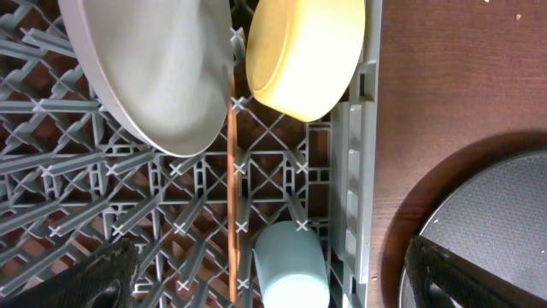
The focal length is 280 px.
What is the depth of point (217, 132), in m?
0.244
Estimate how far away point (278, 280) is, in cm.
23.2
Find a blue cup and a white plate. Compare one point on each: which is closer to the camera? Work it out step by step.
Blue cup: at (291, 265), depth ≈ 23.9 cm
White plate: at (162, 77), depth ≈ 19.5 cm
Compare the depths: 19.5 < 23.9
Answer: white plate
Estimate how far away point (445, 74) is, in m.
0.323
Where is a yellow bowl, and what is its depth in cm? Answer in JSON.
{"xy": [304, 56], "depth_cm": 18.3}
